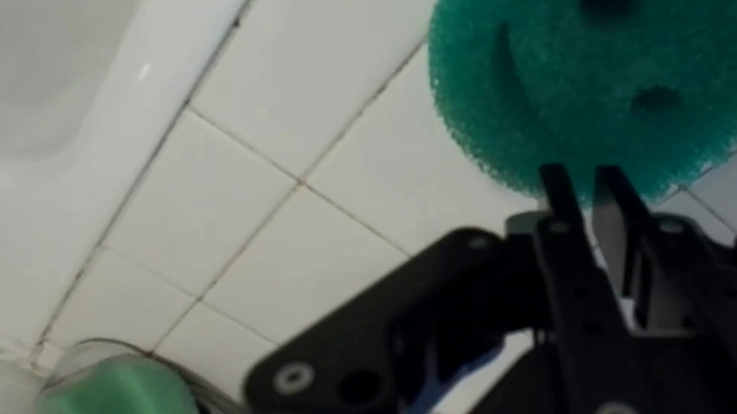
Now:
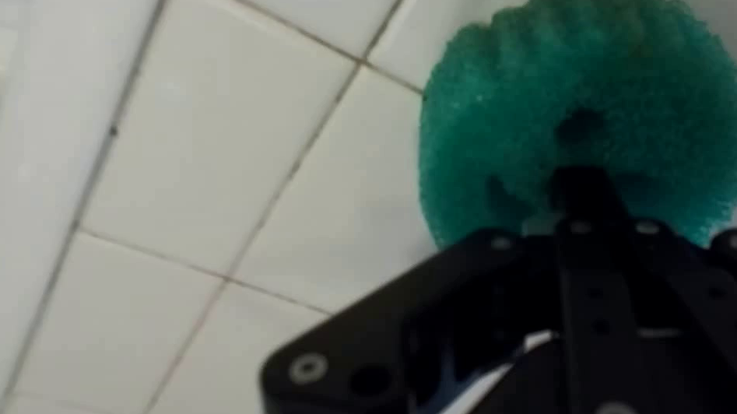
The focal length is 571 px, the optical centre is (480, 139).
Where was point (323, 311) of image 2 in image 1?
[377, 232]
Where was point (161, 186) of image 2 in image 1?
[264, 82]
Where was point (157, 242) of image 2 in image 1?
[249, 133]
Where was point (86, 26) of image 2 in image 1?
out of view
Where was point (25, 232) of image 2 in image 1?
[144, 100]
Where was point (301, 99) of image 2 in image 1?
[401, 24]
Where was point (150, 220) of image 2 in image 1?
[248, 112]
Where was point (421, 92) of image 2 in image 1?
hidden
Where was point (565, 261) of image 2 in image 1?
on the gripper
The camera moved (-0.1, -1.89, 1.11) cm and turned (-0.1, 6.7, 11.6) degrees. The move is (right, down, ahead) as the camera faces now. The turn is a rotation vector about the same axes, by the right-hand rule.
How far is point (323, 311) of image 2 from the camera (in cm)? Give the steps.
In image 1: (377, 232)
Lens distortion: small
With the camera's turn undone = (377, 232) rotated by (0.1, -6.7, -11.6) degrees = (328, 260)
Disparity in y = 260 - 311 = -51 px
Pixels from centre = 260 - 139 = 121 px
Depth = (focal length · move down - pixels from centre · move ahead) / disparity = (571 · (-1.89) - 121 · 1.11) / (-51) = (-1079.19 - 134.31) / (-51) = -1213.5 / (-51) = 23.8 cm
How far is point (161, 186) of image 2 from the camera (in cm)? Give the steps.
In image 1: (264, 82)
Lens distortion: small
With the camera's turn undone = (264, 82) rotated by (0.1, -6.7, -11.6) degrees = (176, 132)
Disparity in y = 132 - 186 = -54 px
Pixels from centre = 132 - 139 = -7 px
Depth = (focal length · move down - pixels from centre · move ahead) / disparity = (571 · (-1.89) - (-7) · 1.11) / (-54) = (-1079.19 - (-7.77)) / (-54) = -1071.42 / (-54) = 19.8 cm
